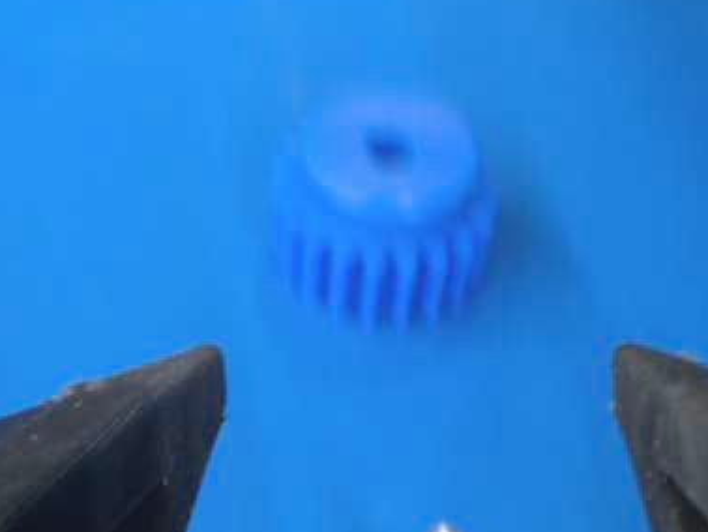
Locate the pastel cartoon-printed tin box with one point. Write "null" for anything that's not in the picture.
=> null
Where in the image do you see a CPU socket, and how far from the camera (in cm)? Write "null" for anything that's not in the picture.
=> null
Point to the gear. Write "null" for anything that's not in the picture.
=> (388, 231)
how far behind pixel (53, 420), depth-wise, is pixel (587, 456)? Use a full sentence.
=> The depth gap between pixel (53, 420) and the farther pixel (587, 456) is 20.6 centimetres.
